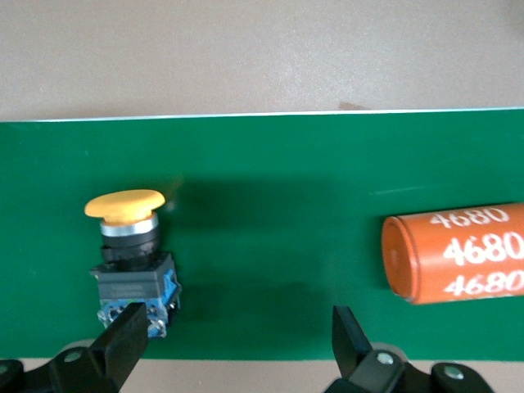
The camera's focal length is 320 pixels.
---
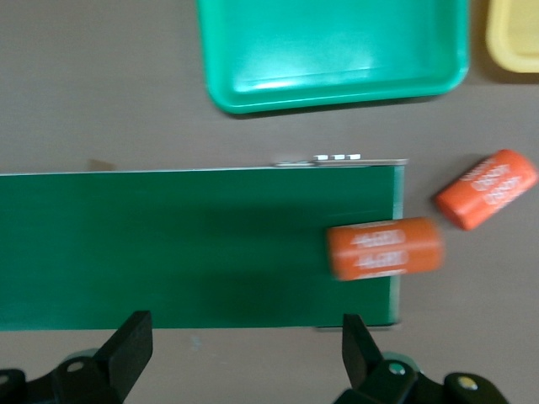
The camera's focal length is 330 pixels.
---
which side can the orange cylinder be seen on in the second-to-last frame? Right.
